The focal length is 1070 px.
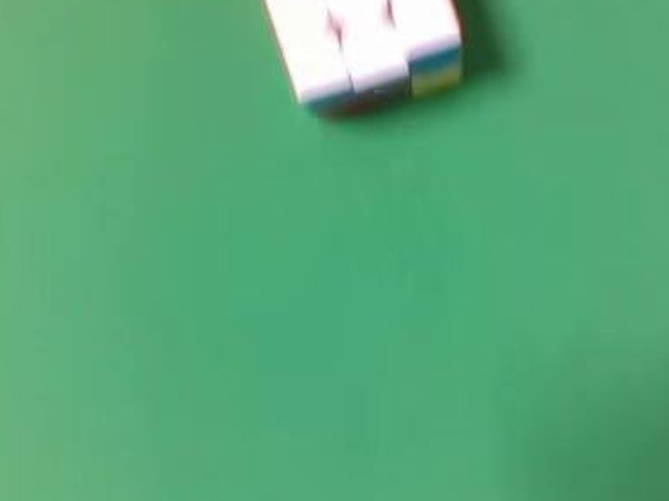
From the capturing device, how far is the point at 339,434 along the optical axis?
1.292 ft

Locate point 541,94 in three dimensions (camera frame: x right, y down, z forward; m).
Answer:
(0.076, -0.057, 0.394)

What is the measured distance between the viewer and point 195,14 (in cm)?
39.7

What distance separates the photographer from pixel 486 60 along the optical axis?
0.40m

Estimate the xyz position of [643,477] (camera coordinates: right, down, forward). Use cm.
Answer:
(11.4, 8.4, 39.1)

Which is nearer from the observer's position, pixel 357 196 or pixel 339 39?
pixel 339 39

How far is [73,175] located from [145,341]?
0.07 m

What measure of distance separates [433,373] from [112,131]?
0.15 meters

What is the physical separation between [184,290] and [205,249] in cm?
1.7

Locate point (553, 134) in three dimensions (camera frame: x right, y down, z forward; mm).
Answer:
(80, -43, 394)

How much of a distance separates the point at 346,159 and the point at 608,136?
96 mm

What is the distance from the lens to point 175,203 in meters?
0.40

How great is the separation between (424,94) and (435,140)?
17 mm

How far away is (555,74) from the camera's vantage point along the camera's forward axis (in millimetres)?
394

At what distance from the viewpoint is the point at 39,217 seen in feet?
1.30

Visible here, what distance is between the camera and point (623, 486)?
0.39 meters

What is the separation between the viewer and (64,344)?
396 mm

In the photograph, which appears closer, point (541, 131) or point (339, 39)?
point (339, 39)

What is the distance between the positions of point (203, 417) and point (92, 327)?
5.2 centimetres

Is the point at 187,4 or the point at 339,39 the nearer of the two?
the point at 339,39

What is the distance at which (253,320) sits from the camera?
1.296ft
